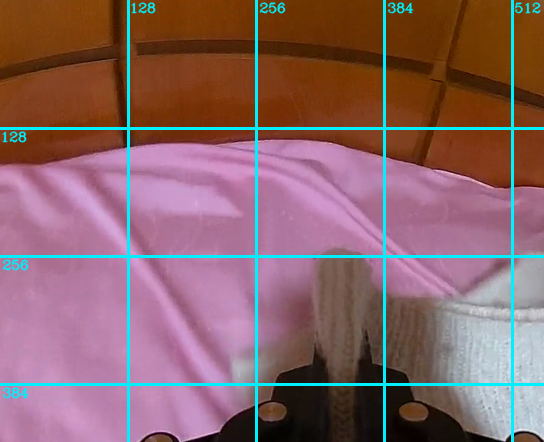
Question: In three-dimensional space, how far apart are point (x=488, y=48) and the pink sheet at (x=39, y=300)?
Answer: The distance separating point (x=488, y=48) and the pink sheet at (x=39, y=300) is roughly 0.536 m.

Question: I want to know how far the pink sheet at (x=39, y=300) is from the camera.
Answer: From the viewpoint of this photo, the pink sheet at (x=39, y=300) is 0.253 m away.

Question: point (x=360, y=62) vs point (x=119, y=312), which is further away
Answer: Of the two, point (x=360, y=62) and point (x=119, y=312), the farther is point (x=360, y=62).

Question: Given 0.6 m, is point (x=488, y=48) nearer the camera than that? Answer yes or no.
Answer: Yes

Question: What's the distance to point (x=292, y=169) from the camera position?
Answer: The range from the camera to point (x=292, y=169) is 0.375 m.

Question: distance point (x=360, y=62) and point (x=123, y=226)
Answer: From point (x=360, y=62) to point (x=123, y=226) it is 0.308 m.

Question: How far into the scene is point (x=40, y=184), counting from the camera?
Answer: Judging by eye, point (x=40, y=184) is 0.367 m from the camera.

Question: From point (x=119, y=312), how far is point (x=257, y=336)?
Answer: Point (x=257, y=336) lies at a distance from point (x=119, y=312) of about 0.106 m.

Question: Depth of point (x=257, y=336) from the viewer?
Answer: Relative to the camera, point (x=257, y=336) sits at a depth of 0.242 m.

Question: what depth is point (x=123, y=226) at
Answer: Point (x=123, y=226) lies at roughly 0.317 m from the camera.

